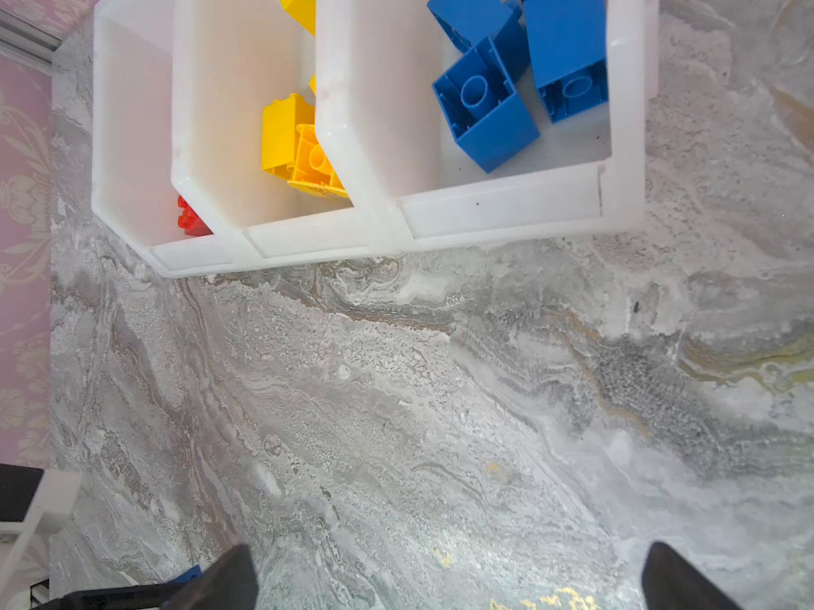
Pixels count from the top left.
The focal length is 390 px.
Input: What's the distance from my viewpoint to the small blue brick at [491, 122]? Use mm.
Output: 174 millimetres
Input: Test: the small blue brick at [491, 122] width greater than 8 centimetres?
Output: no
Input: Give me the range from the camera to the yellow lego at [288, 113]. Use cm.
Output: 24.8 centimetres
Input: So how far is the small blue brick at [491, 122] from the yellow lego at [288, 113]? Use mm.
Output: 147 millimetres
